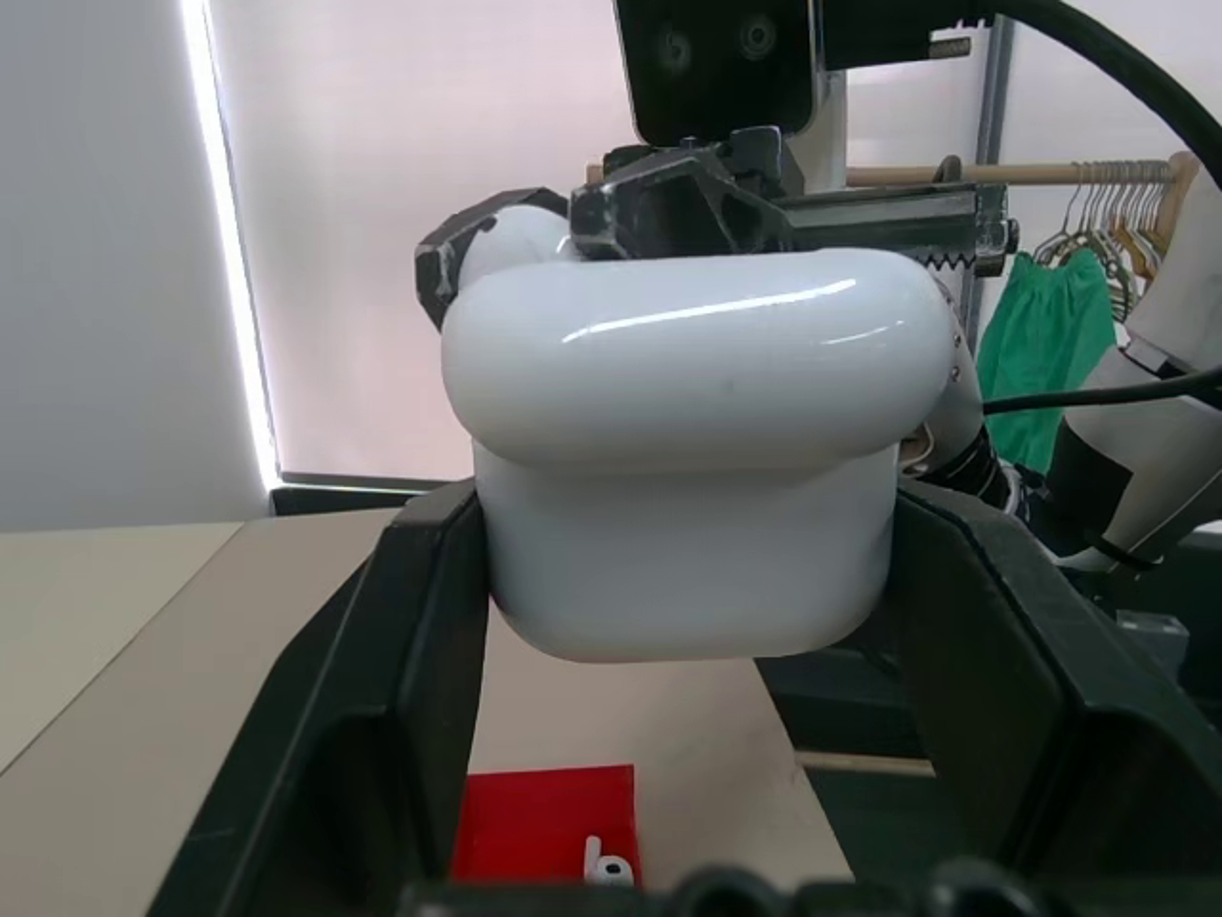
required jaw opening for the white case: 0.05 m
